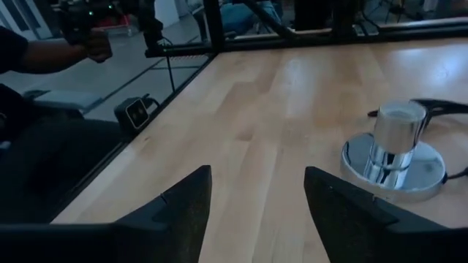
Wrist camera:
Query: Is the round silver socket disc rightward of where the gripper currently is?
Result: yes
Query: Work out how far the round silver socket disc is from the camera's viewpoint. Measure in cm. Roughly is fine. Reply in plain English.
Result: In this image, the depth of the round silver socket disc is roughly 23 centimetres.
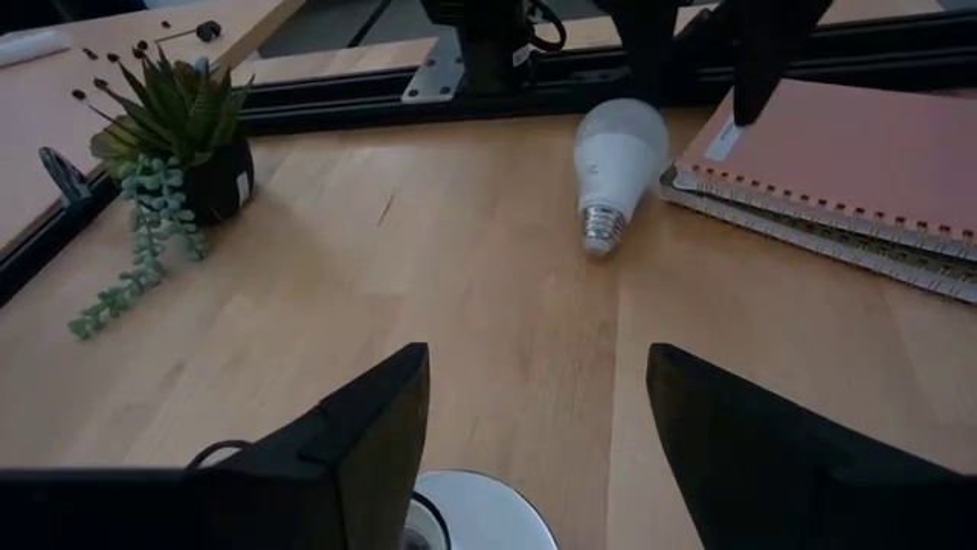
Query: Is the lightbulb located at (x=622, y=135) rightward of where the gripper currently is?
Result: yes
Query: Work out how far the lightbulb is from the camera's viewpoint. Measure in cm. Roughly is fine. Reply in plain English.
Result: In this image, the depth of the lightbulb is roughly 30 centimetres.
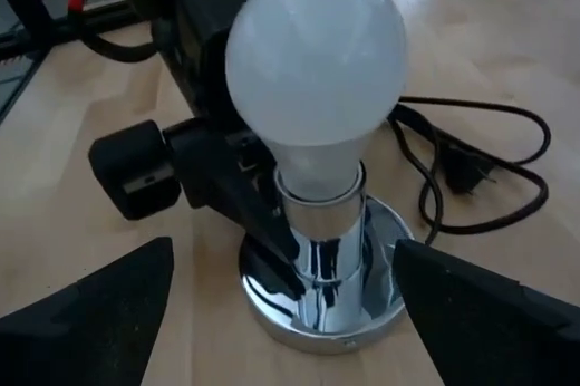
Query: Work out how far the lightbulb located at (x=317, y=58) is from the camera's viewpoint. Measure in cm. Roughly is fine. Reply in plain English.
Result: In this image, the depth of the lightbulb is roughly 11 centimetres.
